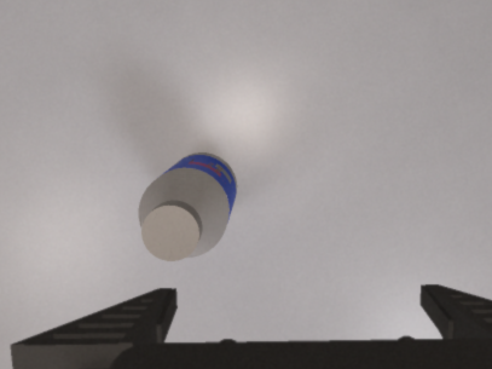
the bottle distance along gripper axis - 131 mm
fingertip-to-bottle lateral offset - left: 50 mm
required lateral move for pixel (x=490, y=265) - right
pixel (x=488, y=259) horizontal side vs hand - right
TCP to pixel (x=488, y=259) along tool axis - 256 mm
